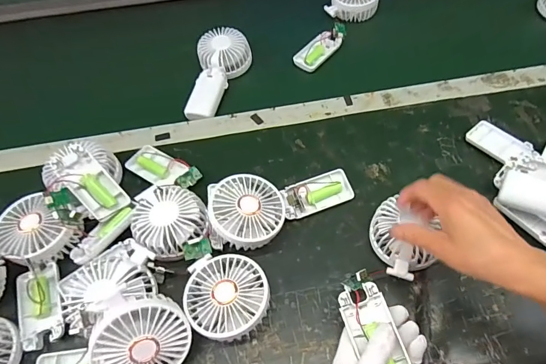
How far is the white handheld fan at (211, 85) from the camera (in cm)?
62.7
